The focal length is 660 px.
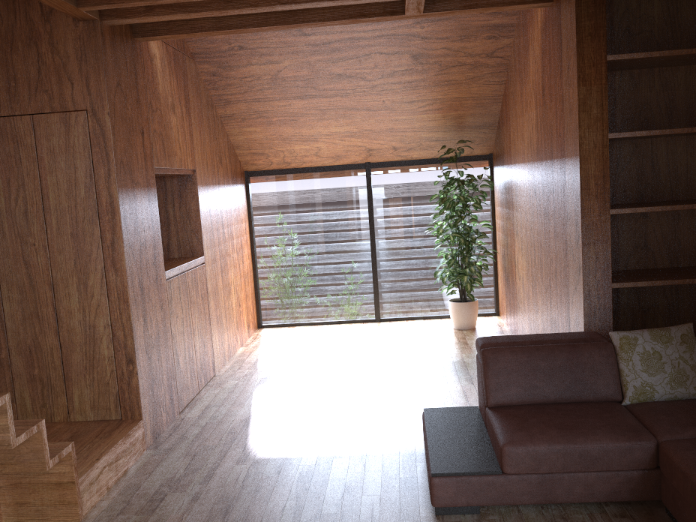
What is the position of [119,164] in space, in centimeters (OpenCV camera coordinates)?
(-121, -51, 354)

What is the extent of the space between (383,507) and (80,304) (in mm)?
1943

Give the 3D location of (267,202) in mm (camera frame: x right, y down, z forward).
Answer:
(-788, -576, 6509)

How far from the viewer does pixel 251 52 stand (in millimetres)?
4960

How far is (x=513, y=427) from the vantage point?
9.18ft

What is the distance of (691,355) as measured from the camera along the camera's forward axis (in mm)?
3028

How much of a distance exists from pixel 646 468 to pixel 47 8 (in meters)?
3.53

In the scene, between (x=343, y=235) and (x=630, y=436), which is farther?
(x=343, y=235)

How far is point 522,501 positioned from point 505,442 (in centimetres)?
25

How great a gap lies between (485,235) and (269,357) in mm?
2151

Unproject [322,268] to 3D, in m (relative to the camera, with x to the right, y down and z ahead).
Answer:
(-0.25, 0.07, 6.55)

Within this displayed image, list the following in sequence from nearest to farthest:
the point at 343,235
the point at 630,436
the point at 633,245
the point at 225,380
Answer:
the point at 630,436
the point at 633,245
the point at 225,380
the point at 343,235

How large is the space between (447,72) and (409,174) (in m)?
1.35

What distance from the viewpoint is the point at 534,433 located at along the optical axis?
2721 mm

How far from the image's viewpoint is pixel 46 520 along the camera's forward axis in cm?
292

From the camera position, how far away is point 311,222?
650 cm

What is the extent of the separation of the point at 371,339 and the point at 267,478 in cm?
274

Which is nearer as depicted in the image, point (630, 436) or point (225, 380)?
point (630, 436)

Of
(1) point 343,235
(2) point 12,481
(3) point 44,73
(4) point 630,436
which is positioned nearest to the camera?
(4) point 630,436

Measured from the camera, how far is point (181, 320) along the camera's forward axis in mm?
4384

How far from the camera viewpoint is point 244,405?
4.31m

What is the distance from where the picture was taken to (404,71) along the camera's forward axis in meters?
5.19
